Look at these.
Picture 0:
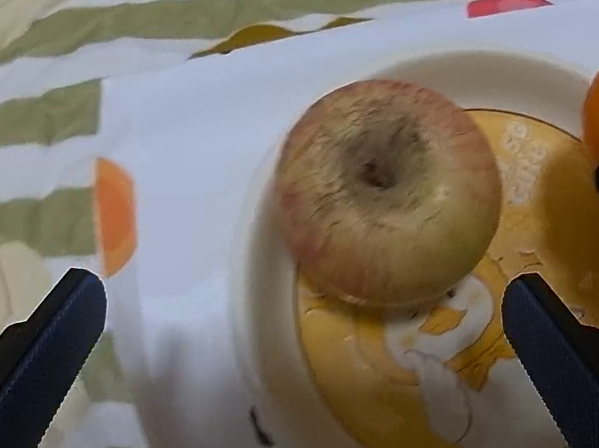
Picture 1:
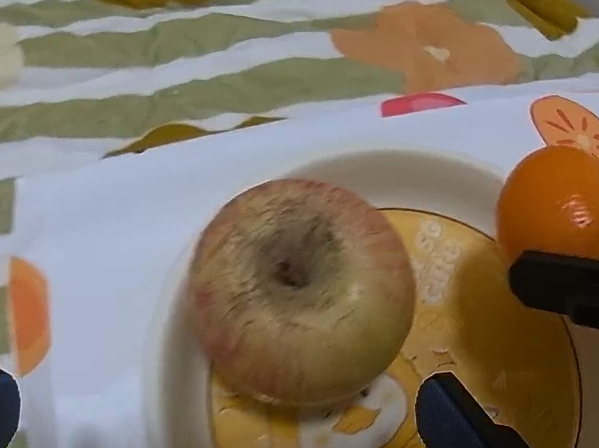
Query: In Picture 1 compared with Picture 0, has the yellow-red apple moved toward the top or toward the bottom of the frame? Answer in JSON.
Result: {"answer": "toward the bottom"}
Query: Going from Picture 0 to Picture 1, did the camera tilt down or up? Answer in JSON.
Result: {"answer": "up"}
